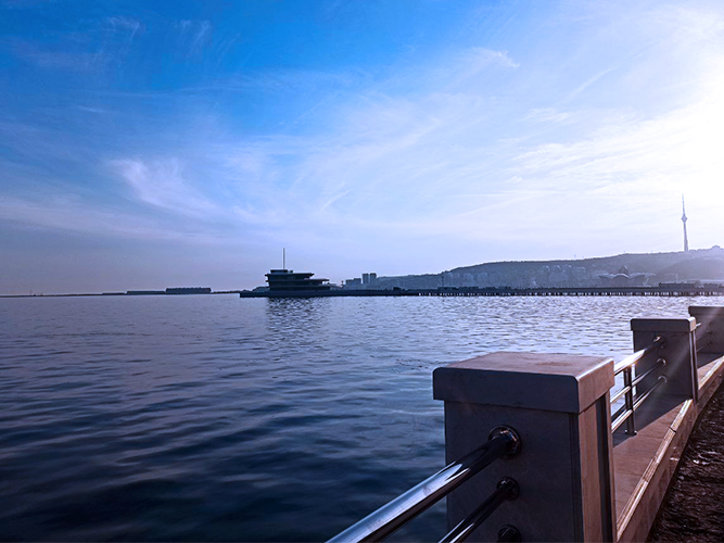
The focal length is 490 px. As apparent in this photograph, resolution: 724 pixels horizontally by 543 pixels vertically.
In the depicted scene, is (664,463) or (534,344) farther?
(534,344)

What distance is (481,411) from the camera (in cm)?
266

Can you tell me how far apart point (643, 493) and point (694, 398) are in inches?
142

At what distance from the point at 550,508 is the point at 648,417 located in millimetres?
4359

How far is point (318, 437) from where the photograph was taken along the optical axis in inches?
424

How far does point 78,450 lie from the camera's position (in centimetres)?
1040

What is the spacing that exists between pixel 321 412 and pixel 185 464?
14.3 feet

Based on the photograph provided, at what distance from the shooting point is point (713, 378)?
8488mm

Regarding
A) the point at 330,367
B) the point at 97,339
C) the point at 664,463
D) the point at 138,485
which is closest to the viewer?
the point at 664,463

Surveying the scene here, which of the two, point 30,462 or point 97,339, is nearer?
point 30,462

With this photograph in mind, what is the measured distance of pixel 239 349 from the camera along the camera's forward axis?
2979 cm

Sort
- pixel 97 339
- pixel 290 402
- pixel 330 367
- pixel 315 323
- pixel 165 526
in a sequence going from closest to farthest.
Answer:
pixel 165 526
pixel 290 402
pixel 330 367
pixel 97 339
pixel 315 323

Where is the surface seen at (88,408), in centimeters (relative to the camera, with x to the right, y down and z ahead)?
(-818, 412, 1438)

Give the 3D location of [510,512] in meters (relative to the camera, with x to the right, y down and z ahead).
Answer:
(0.81, 1.31, 2.64)

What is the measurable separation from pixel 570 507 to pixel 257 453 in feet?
27.4

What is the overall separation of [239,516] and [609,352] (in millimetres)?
19566

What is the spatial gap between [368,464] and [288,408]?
15.8 ft

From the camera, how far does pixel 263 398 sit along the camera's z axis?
15.0 m

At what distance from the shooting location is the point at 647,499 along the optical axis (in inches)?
163

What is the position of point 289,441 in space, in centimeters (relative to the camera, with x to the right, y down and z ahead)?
(-158, 370, 1052)

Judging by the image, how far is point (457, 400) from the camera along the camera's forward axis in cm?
269

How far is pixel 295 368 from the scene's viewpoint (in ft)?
68.8
